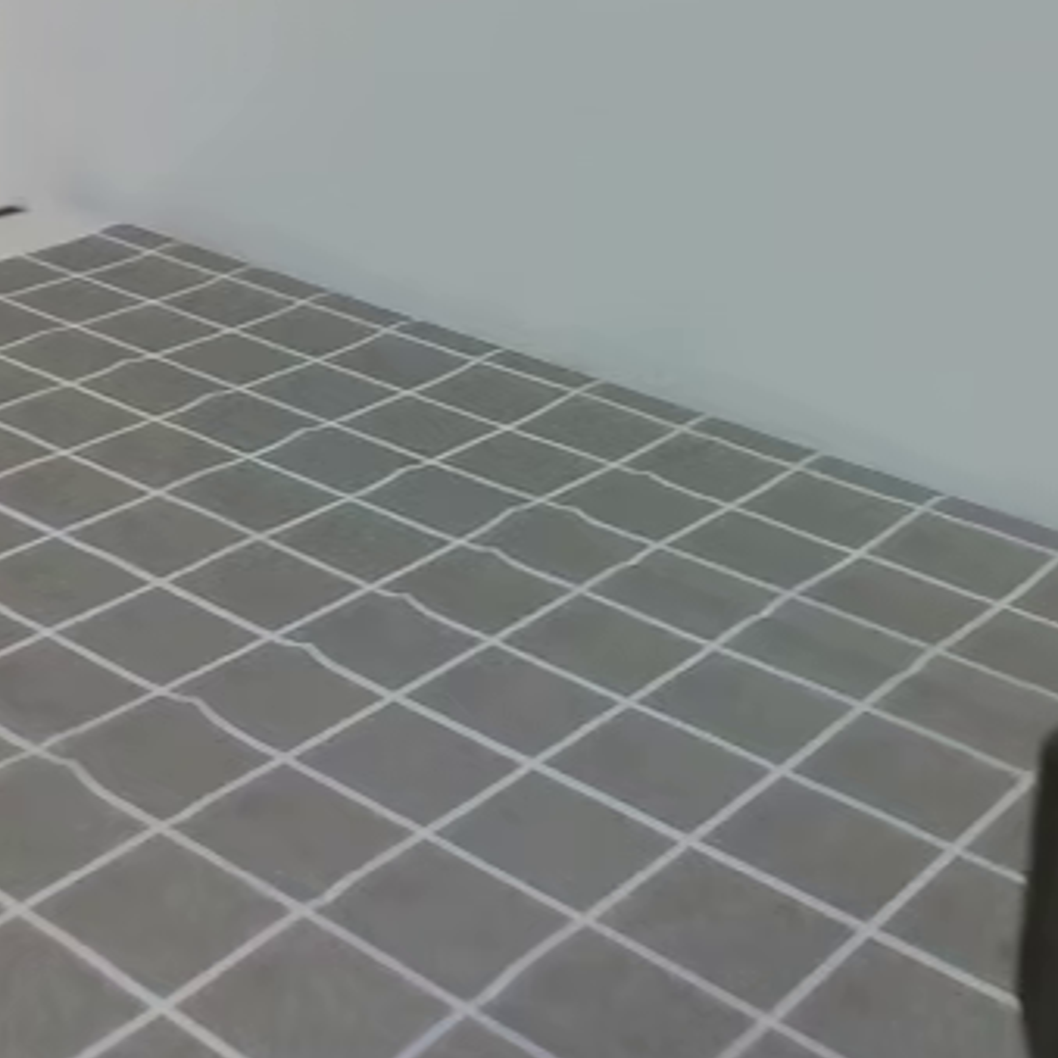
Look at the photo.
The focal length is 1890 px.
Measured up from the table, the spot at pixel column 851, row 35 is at 141 millimetres.
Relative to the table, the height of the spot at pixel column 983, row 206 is 96 millimetres.
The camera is 253 millimetres above the table.
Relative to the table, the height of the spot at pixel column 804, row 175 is 94 millimetres.
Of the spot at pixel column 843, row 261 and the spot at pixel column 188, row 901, the spot at pixel column 188, row 901 is lower.
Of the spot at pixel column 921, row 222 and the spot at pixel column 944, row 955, the spot at pixel column 921, row 222 is higher.
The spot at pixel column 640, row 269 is 47 millimetres above the table.
